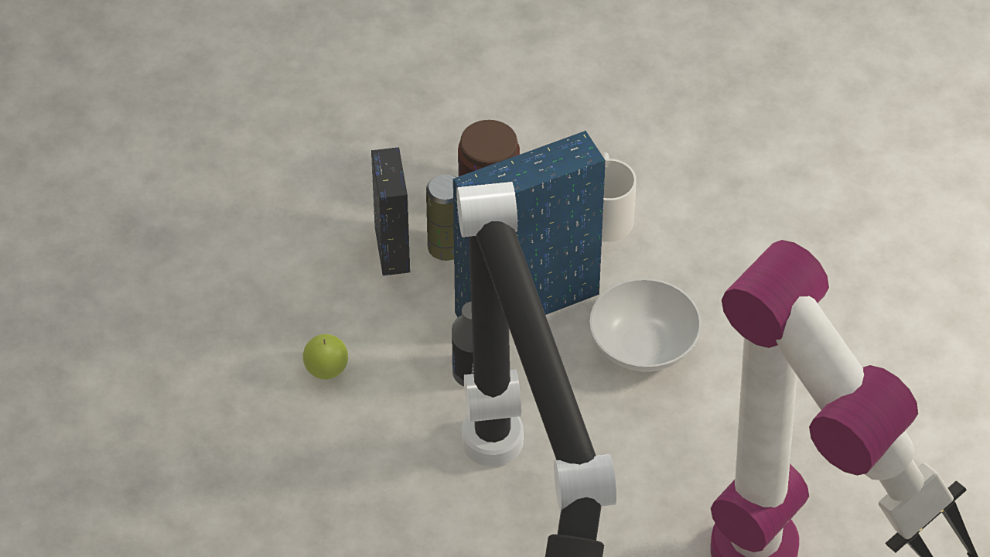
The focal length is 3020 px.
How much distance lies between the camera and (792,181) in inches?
171.65

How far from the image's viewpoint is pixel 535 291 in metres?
3.75

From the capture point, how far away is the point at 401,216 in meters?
4.16

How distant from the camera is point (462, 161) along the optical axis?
4.24 m

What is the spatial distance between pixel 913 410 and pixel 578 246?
0.76m

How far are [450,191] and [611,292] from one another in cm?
26.2

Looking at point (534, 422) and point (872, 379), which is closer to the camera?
point (872, 379)

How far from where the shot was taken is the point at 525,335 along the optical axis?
146.63 inches

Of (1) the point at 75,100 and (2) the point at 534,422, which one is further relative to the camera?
(1) the point at 75,100

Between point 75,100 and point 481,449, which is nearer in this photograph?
point 481,449

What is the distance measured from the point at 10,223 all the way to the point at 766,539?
121.1cm

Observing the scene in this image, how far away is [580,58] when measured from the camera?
177.53 inches

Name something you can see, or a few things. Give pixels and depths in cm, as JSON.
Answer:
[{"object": "bowl", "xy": [645, 324], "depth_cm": 419.2}, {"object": "box", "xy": [390, 211], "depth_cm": 414.3}]

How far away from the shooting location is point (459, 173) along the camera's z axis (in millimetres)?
4272

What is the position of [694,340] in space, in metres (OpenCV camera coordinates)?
(0.272, 0.084, 4.134)

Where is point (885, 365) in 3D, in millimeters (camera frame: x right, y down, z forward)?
(537, 120, 4154)

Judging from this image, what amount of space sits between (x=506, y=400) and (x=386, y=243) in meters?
0.36

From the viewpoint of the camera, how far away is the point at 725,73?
14.731 feet
